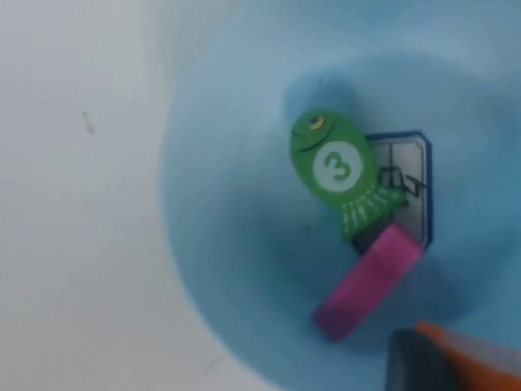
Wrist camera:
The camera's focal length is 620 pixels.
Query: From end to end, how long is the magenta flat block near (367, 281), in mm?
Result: Roughly 40 millimeters
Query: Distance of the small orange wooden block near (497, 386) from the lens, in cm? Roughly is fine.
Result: Roughly 10 centimeters
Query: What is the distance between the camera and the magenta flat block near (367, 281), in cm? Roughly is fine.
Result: Roughly 19 centimeters
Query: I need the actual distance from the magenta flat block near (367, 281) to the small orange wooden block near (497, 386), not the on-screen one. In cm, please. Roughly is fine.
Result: Roughly 9 centimeters
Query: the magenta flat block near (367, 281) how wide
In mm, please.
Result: Roughly 13 millimeters
